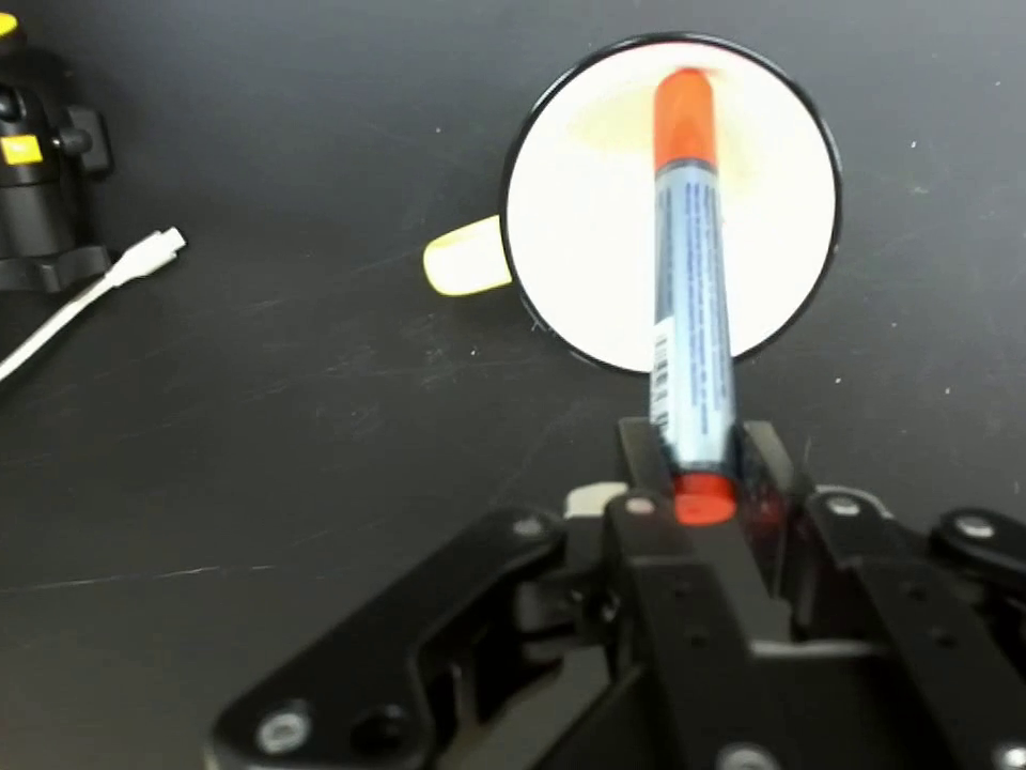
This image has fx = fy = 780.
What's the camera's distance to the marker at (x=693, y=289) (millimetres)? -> 182 millimetres
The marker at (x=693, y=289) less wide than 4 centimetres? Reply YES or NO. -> YES
